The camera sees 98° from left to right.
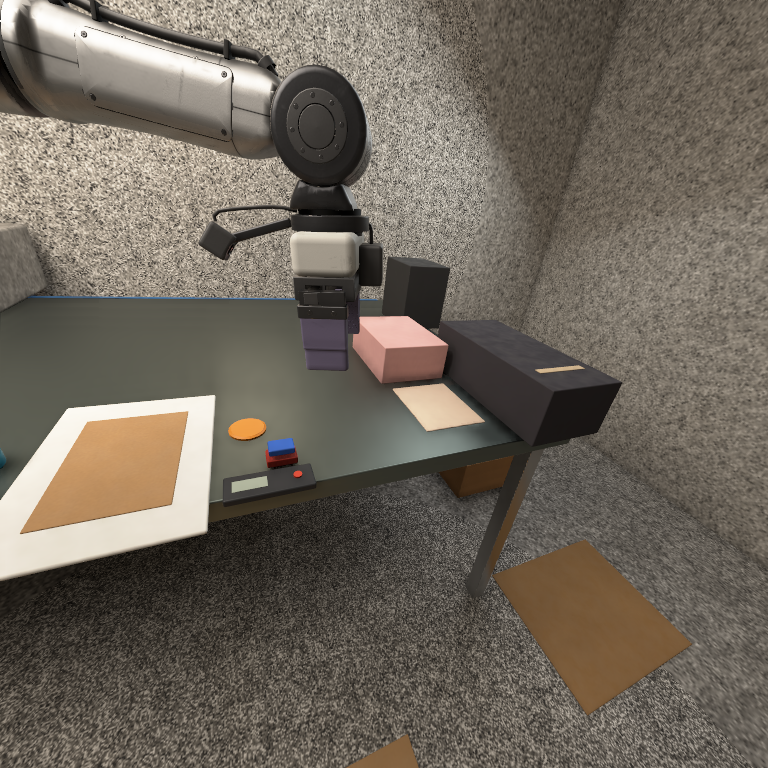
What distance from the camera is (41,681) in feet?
3.053

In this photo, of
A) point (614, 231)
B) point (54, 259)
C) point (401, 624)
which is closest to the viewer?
point (401, 624)

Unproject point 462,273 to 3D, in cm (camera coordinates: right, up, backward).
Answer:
(53.9, 75.8, -227.7)

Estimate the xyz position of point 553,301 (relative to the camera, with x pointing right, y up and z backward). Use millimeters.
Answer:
(1243, 605, -2433)

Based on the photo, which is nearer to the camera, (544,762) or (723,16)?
(544,762)

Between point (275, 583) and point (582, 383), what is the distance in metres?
1.232

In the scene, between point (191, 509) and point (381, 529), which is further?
point (381, 529)

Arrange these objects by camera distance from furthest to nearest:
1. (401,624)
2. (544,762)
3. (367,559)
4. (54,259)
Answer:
(54,259) → (367,559) → (401,624) → (544,762)

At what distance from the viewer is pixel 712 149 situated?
156.8cm

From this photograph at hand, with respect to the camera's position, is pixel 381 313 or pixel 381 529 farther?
pixel 381 313

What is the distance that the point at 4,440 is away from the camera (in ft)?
2.131

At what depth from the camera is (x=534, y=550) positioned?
58.30 inches

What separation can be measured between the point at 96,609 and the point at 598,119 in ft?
11.165

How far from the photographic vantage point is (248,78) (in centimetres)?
23.8

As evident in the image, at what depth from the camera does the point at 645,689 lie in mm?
1068

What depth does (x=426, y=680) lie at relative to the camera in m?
1.027

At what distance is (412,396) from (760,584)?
184.1 centimetres

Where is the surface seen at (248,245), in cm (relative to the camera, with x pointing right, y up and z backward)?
(-70.2, 71.7, -171.9)

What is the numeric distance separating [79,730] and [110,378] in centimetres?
91.2

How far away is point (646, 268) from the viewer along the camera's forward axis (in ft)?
6.113

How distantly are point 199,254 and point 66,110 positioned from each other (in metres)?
1.618

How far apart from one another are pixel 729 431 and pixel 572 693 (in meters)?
1.424

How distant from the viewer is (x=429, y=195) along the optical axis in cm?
194.6
